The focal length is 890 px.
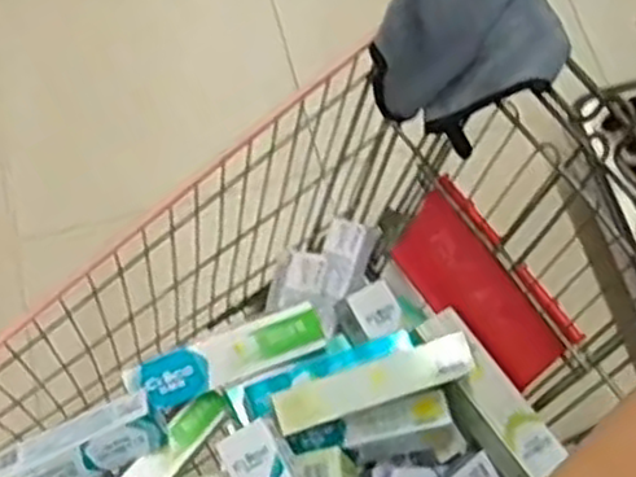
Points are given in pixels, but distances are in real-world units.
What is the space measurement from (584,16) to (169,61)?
808mm

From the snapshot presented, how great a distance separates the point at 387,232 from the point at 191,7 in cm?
87.1

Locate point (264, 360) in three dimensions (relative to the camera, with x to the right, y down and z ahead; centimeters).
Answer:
(-6.0, 13.7, 99.6)

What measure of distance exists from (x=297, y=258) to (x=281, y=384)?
16.3 cm

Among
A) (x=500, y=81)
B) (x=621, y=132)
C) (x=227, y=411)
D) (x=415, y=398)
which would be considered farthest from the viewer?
(x=621, y=132)

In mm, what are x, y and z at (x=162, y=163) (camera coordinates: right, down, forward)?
(-296, -142, 1685)

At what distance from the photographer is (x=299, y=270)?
103.3 cm

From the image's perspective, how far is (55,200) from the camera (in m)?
1.652

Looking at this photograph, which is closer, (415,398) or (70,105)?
(415,398)

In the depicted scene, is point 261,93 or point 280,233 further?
point 261,93

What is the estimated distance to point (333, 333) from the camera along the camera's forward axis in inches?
40.57

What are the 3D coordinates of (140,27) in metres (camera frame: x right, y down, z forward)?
(-0.359, -0.425, 1.786)

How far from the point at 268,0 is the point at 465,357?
107.8 centimetres

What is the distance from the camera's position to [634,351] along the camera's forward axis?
4.688 feet

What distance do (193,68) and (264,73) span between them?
145 mm

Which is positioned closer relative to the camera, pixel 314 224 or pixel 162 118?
pixel 314 224

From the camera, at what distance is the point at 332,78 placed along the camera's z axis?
85.3cm

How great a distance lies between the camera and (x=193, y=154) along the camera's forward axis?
167.2 centimetres

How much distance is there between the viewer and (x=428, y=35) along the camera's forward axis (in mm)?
799

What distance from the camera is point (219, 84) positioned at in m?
1.738

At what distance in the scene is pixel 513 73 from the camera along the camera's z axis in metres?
0.762

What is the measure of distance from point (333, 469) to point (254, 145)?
330 mm

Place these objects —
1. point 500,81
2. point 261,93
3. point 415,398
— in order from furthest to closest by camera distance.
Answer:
point 261,93, point 415,398, point 500,81
